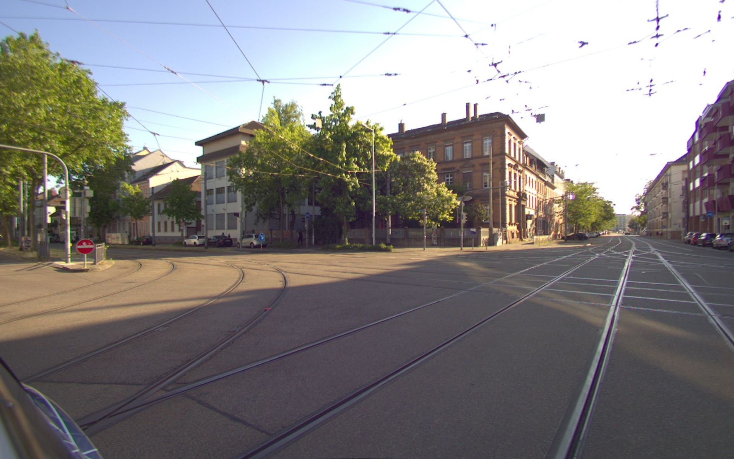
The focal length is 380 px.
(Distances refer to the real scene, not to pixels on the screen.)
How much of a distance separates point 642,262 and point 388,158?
2075 centimetres

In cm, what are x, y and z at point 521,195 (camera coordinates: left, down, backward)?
(-2234, -446, -5323)

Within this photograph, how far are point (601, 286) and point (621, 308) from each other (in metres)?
3.45

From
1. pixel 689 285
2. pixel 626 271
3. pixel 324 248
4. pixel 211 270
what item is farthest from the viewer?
pixel 324 248

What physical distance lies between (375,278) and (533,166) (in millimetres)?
62348

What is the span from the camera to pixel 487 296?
909 cm

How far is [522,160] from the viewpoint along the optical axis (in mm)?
55987

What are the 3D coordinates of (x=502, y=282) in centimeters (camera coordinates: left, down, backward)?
(-429, 160, -1154)

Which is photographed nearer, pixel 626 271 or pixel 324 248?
pixel 626 271

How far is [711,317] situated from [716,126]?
44272mm

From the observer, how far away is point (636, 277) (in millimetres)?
12390

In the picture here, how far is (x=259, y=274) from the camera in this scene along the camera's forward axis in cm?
1508

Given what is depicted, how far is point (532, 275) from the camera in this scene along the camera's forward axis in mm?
13301

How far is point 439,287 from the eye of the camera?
10.6 metres

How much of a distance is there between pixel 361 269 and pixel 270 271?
3931 millimetres

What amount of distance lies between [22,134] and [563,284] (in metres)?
30.9

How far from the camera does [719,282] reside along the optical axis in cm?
1082

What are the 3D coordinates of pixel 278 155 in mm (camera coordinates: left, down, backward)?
(8353, -7118, -38600)

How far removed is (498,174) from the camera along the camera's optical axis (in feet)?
157

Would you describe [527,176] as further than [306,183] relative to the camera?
Yes

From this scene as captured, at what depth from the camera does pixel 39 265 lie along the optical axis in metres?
20.4

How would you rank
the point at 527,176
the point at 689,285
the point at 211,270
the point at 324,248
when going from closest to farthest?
the point at 689,285 < the point at 211,270 < the point at 324,248 < the point at 527,176

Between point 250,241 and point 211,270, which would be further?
point 250,241
